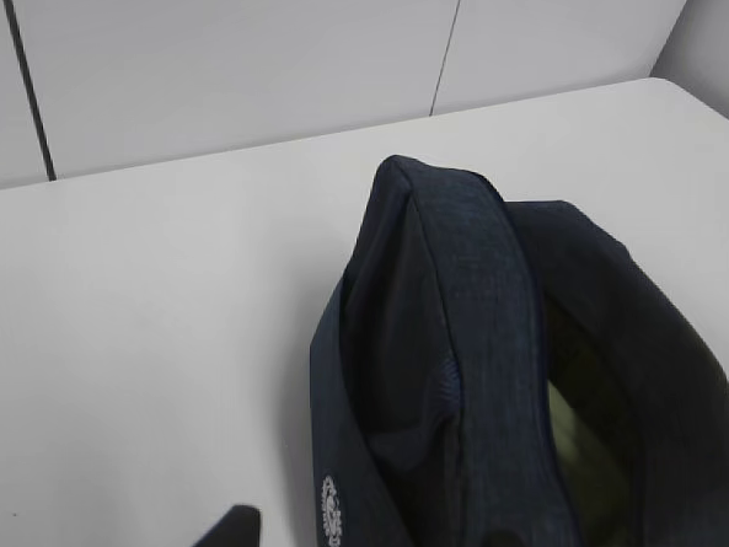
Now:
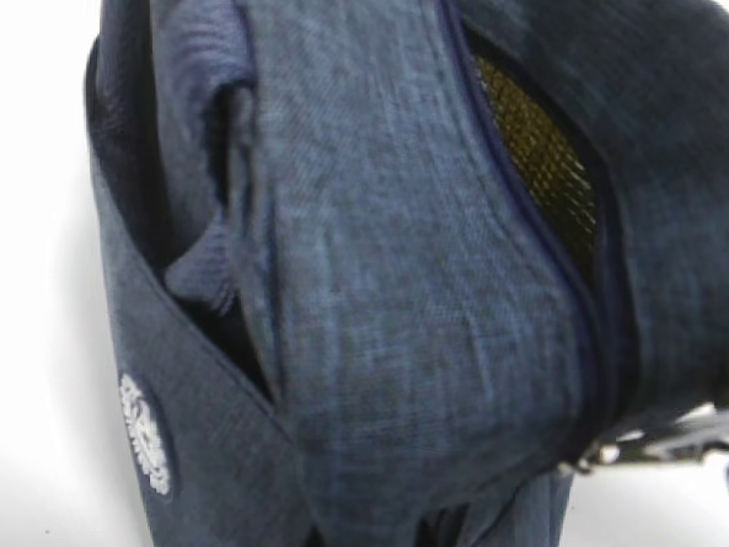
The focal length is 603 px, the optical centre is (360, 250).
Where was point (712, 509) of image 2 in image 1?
out of view
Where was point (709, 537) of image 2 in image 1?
out of view
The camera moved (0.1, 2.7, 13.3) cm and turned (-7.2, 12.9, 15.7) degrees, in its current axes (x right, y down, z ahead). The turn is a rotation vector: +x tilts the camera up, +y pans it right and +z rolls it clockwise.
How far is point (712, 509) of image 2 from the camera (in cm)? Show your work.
Match in image 1: out of view, so can't triangulate
Depth ≈ 25.3 cm
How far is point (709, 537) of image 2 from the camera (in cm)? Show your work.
Match in image 1: out of view, so can't triangulate
Depth ≈ 24.6 cm
